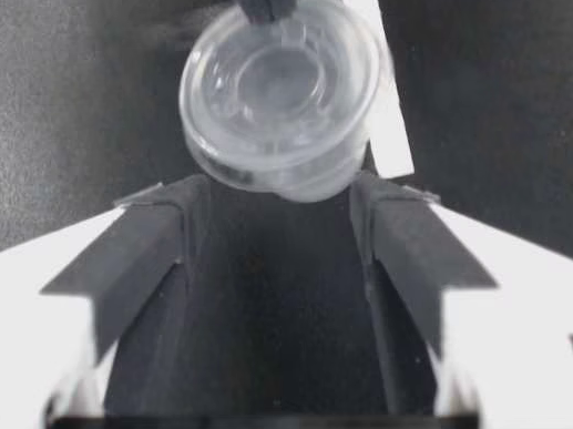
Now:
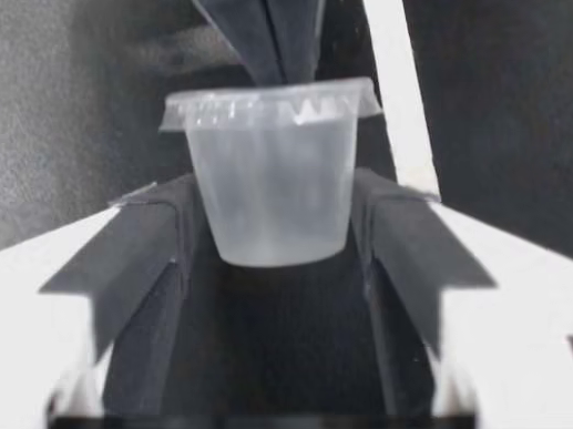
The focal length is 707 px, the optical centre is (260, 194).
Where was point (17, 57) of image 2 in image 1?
[20, 33]
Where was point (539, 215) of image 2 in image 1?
[497, 149]
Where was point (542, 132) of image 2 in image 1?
[499, 75]
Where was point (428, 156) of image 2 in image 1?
[395, 102]
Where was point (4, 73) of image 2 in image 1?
[9, 48]
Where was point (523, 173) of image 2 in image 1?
[482, 112]
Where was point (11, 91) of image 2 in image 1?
[15, 64]
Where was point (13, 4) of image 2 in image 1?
out of view
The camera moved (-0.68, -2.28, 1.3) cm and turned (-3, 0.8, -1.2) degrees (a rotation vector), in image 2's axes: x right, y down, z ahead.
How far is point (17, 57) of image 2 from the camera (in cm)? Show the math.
Same point in image 1: (20, 33)
Lens distortion: small
Without the rotation = (20, 33) rotated by (3, -0.8, 1.2) degrees = (9, -13)
Shift in y = -13 - 57 = -70 px
Pixels from centre = -13 - 194 = -207 px
Depth = (focal length * move down - pixels from centre * move ahead) / shift = (707 * (-2.28) - (-207) * 1.3) / (-70) = (-1611.96 - (-269.1)) / (-70) = -1342.86 / (-70) = 19.2 cm
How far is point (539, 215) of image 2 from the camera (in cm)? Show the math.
Same point in image 1: (497, 149)
Lens distortion: small
Without the rotation = (497, 149) rotated by (3, -0.8, 1.2) degrees = (488, 117)
Shift in y = 117 - 215 = -98 px
Pixels from centre = 117 - 194 = -77 px
Depth = (focal length * move down - pixels from centre * move ahead) / shift = (707 * (-2.28) - (-77) * 1.3) / (-98) = (-1611.96 - (-100.1)) / (-98) = -1511.86 / (-98) = 15.4 cm
